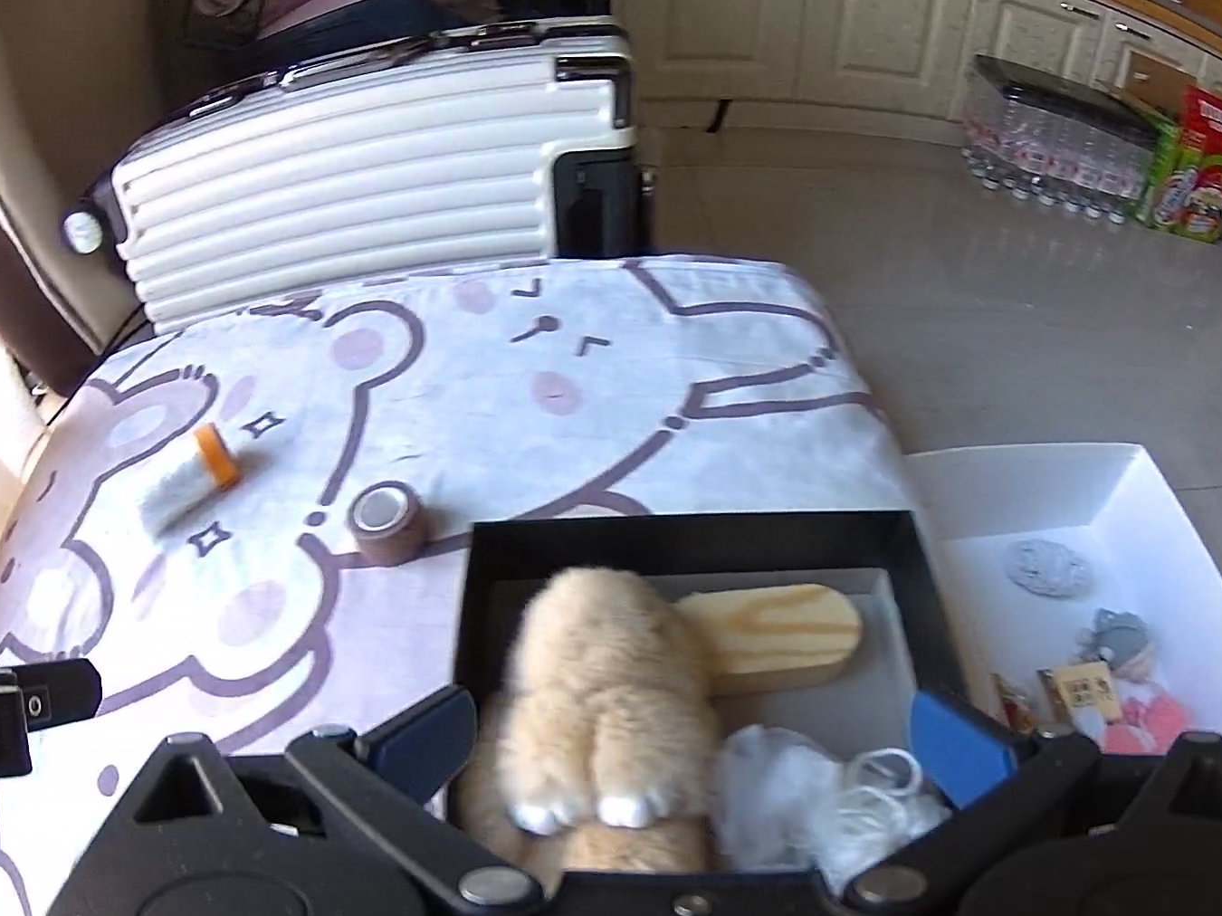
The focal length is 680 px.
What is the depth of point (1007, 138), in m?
1.027
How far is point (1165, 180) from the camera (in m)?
1.053
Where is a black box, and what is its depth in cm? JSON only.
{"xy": [494, 604], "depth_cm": 28.7}
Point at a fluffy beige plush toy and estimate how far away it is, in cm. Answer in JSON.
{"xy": [607, 675], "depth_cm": 23.7}
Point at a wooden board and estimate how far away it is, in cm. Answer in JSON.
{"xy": [783, 632], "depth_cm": 30.7}
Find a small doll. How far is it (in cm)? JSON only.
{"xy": [1127, 684], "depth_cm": 48.6}
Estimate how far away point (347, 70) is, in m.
0.394
